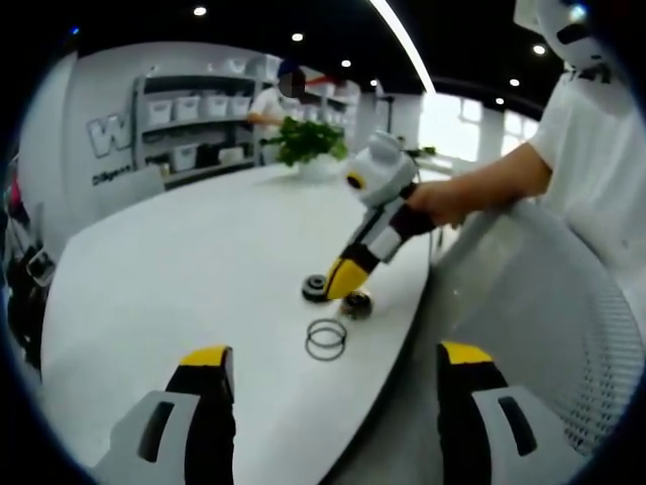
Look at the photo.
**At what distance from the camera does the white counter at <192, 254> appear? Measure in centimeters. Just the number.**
36

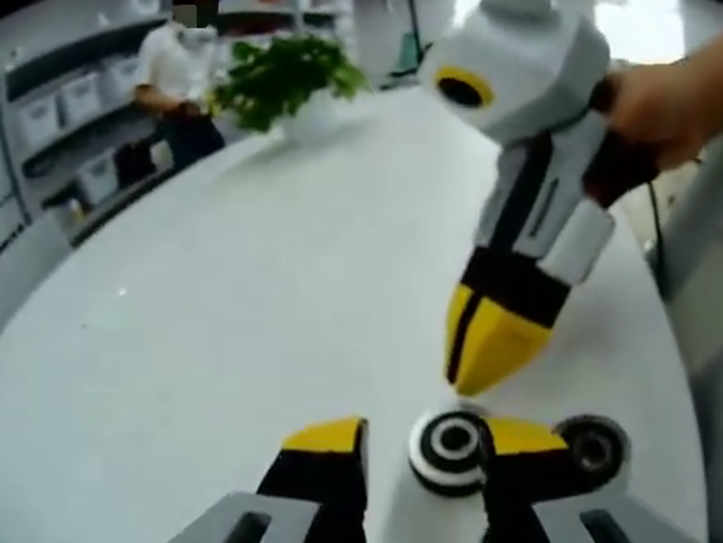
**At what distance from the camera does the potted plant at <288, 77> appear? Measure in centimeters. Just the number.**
63

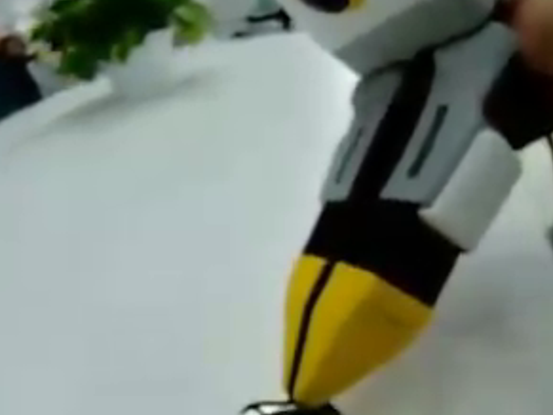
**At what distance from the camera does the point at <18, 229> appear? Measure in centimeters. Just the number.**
32

